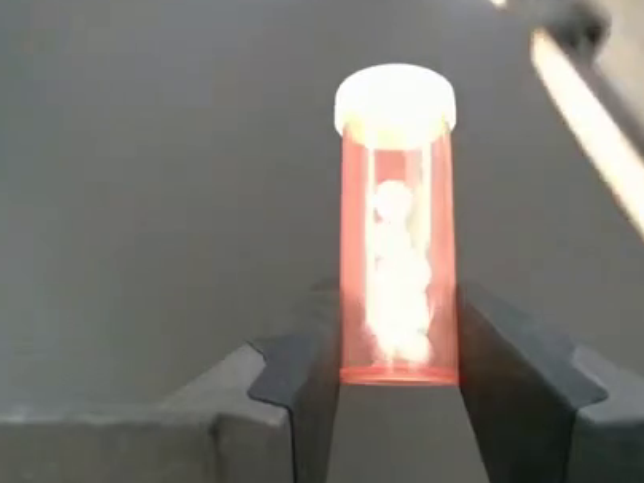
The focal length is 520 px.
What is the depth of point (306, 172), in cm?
15.8
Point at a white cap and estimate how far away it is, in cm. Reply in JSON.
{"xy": [394, 96], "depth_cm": 10.6}
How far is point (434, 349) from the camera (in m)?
0.091
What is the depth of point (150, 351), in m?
0.125
